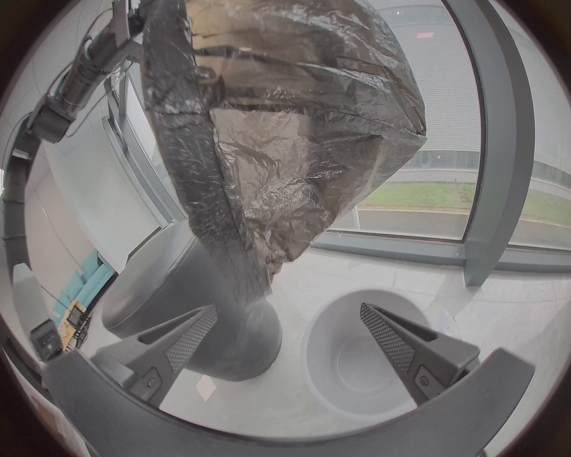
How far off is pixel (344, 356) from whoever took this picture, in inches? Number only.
13.3
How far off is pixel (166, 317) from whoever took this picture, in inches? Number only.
7.1
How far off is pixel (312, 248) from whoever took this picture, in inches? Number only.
29.5
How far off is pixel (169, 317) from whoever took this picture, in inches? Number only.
7.2
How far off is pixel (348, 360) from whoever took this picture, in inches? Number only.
12.8
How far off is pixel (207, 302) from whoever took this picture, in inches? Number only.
9.0
